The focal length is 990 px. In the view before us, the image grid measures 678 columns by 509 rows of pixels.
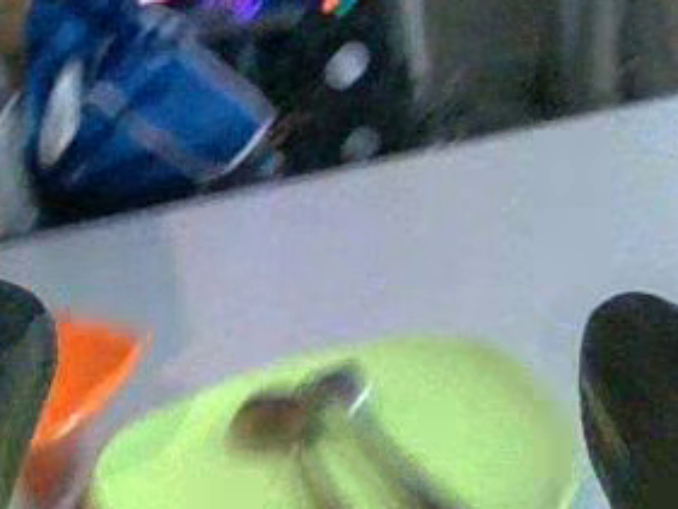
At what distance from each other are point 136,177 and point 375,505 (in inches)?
26.01

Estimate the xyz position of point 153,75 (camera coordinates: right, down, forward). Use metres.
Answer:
(-0.197, -0.189, 1.034)

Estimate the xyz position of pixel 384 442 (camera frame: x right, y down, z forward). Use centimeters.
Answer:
(2.1, 8.9, 47.5)

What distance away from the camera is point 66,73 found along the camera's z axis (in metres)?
0.990

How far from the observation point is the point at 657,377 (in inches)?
3.50

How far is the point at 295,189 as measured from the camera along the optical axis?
913mm

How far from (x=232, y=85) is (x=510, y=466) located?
71.5 cm

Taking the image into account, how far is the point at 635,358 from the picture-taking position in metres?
0.093

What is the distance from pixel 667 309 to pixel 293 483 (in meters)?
0.381

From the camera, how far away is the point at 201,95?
1.050 metres

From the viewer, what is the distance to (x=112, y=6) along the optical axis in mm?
1032

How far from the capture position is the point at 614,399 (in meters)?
0.098

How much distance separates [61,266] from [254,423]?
1.249ft

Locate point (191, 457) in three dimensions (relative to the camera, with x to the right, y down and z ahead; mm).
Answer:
(-74, 102, 491)

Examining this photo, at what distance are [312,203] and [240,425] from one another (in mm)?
382

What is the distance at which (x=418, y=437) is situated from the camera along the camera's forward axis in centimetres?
47.5

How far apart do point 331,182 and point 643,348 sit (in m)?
0.824

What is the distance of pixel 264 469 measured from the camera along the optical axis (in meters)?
0.474
